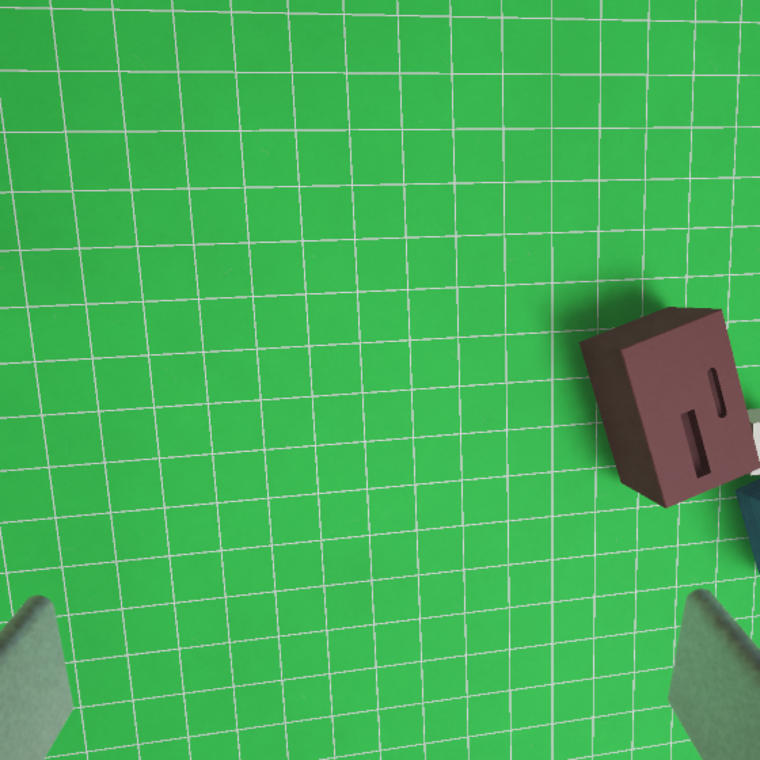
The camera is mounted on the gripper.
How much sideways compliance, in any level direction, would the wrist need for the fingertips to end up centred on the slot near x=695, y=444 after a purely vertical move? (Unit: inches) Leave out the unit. 8.0
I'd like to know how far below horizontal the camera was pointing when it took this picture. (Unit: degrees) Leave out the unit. 78
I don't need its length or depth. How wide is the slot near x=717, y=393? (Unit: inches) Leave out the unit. 0.2
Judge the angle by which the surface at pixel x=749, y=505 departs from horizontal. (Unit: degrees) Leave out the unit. 90
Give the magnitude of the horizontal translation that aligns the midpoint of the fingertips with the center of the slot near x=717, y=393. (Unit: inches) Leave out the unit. 8.4
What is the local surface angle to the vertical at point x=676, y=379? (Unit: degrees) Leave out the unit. 90
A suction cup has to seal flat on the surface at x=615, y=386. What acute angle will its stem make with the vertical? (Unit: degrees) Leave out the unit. 90
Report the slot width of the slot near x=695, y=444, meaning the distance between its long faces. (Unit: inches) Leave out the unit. 0.3
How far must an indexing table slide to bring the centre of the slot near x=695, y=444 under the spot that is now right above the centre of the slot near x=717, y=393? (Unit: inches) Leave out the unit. 1.2
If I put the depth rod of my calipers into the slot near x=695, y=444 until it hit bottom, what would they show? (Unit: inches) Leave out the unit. 0.3
